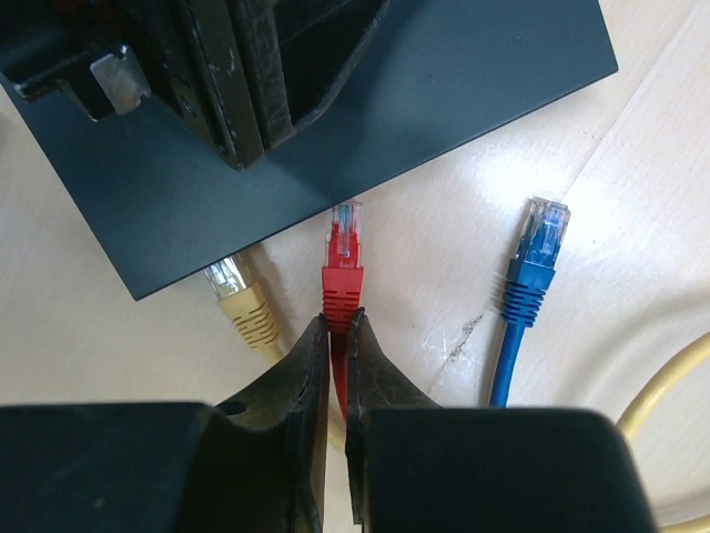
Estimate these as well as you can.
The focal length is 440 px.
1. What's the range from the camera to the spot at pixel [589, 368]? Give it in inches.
6.7
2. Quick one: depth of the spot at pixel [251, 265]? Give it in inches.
6.3
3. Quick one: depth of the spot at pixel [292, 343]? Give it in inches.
6.6
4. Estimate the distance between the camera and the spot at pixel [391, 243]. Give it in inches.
6.3
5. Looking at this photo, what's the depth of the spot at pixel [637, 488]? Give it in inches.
1.2
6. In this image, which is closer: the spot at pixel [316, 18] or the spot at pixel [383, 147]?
spot at pixel [316, 18]
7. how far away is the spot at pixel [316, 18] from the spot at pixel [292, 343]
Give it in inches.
4.6
